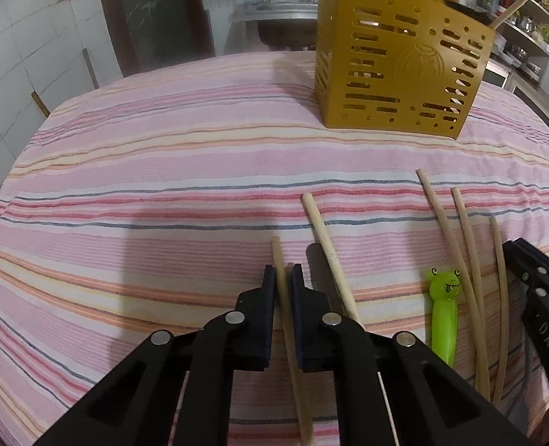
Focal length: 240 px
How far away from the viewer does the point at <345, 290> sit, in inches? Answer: I'd estimate 4.5in.
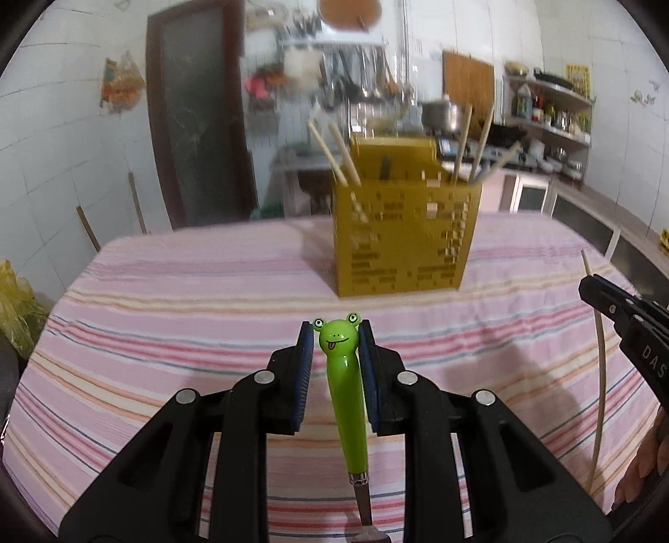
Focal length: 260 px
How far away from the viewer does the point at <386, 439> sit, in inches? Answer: I'd estimate 6.0in.
